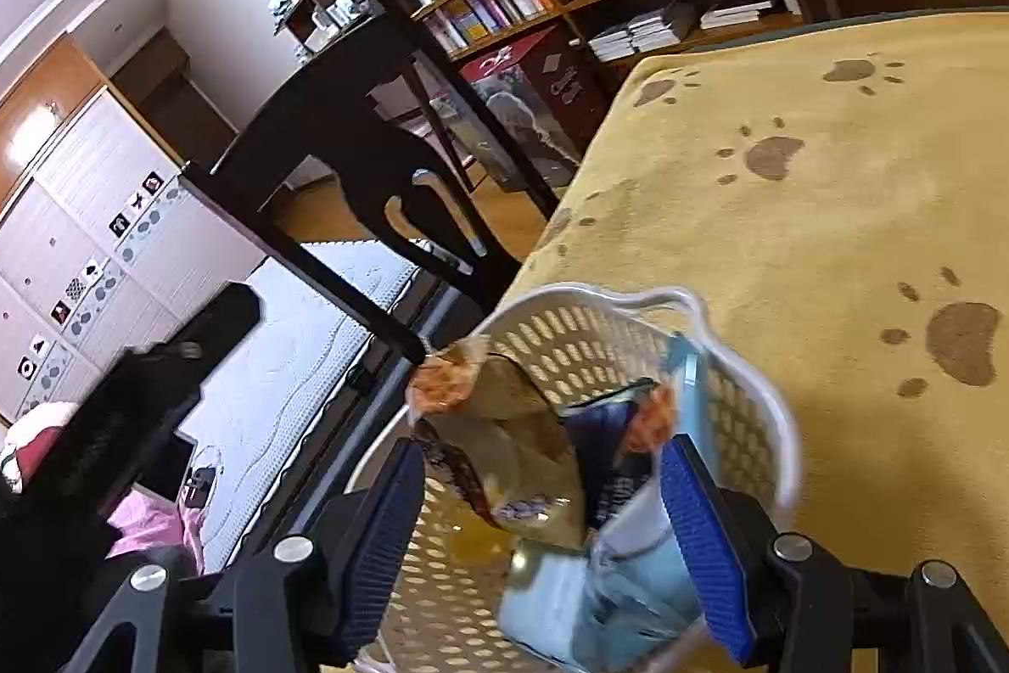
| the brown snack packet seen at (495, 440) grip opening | 54 mm |
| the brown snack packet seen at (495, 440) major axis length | 83 mm |
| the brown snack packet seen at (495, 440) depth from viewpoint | 191 mm |
